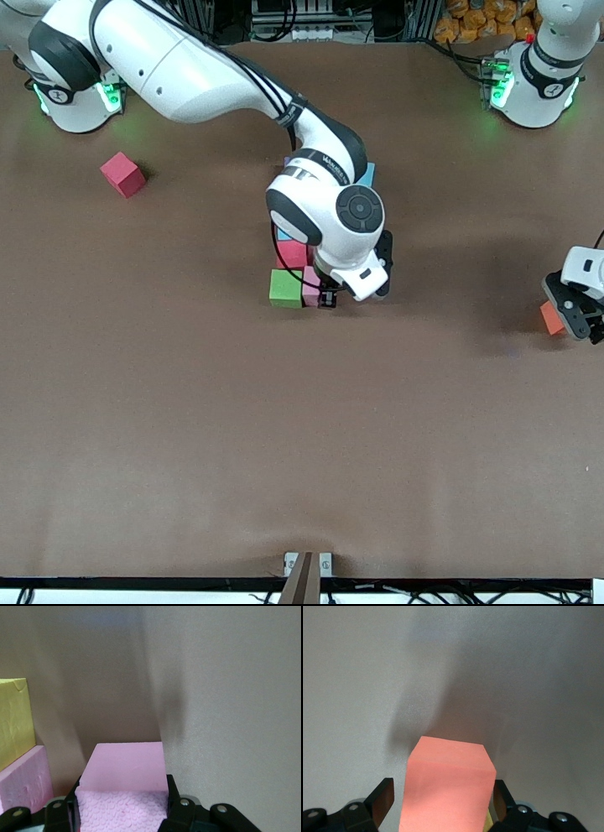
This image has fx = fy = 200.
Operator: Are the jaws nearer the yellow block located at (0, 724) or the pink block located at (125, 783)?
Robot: The pink block.
